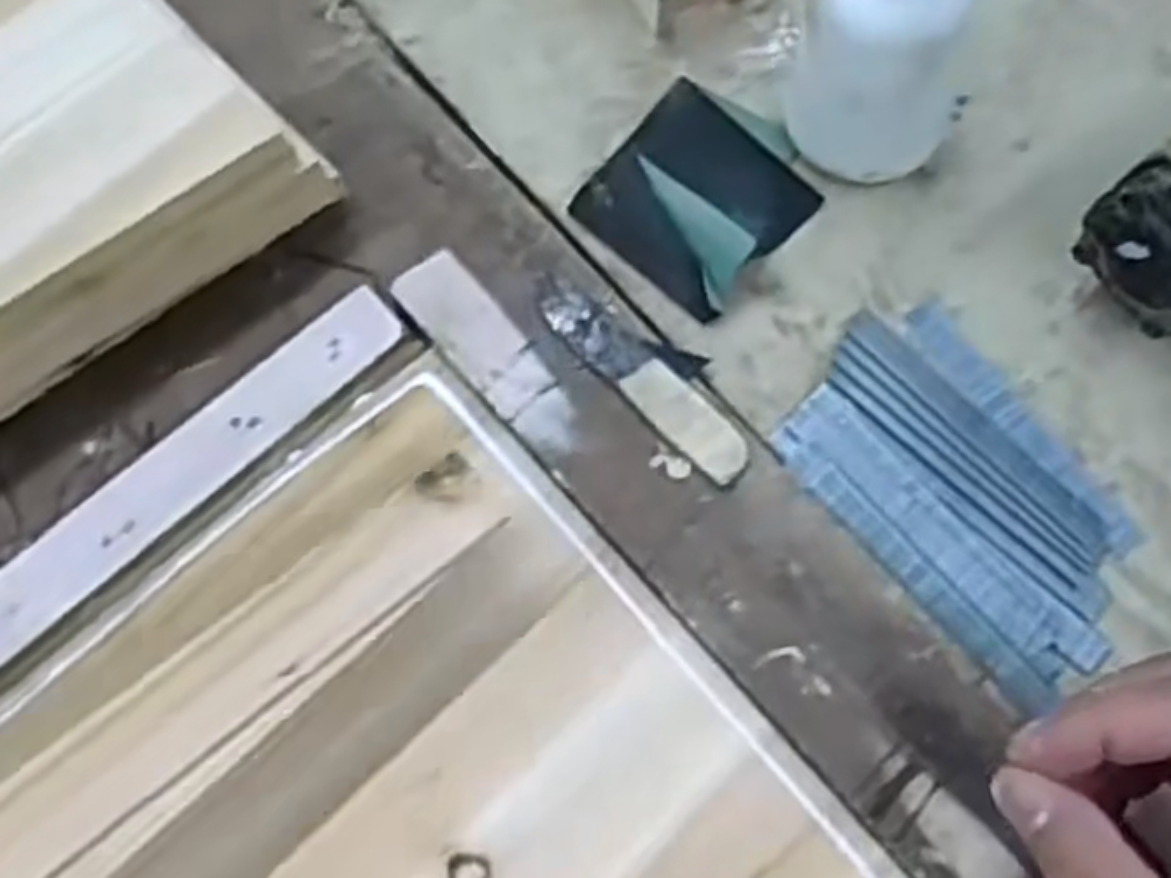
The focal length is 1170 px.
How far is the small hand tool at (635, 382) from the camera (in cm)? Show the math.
Edge pixels: (553, 283), (746, 468)
True size parallel to the image plane ≈ 9.7 cm
Size in the image = √((746 - 553)² + (468 - 283)²) = 267 px
Distance from the camera = focal length × true size / size in the image = 1170 × 9.7 / 267 = 42.5 cm
